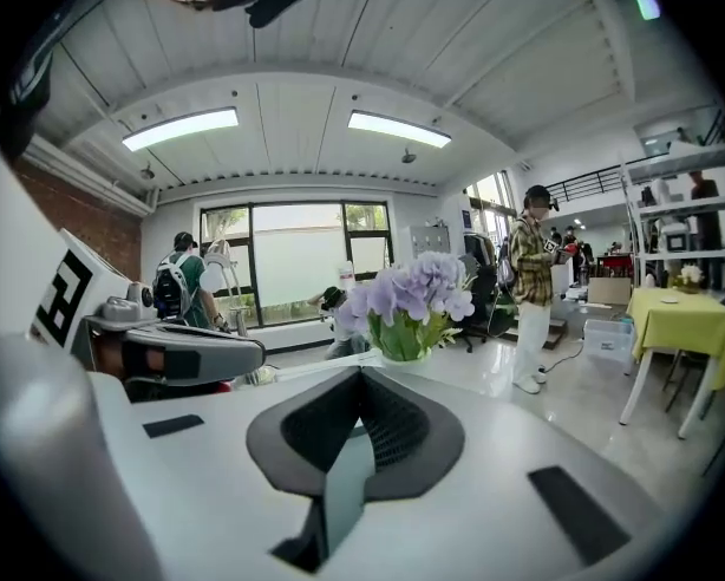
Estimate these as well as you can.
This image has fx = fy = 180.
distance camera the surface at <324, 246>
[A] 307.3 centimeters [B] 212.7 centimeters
[A] 307.3 centimeters
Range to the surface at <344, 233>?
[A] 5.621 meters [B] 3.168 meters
[B] 3.168 meters
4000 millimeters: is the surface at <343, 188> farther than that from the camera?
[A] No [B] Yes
[A] No
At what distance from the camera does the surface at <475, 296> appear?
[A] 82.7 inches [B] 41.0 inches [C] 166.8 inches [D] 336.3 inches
[A] 82.7 inches
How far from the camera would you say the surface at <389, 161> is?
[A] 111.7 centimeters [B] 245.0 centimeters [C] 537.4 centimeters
[B] 245.0 centimeters
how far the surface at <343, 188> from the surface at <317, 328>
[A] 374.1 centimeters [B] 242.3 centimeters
[B] 242.3 centimeters
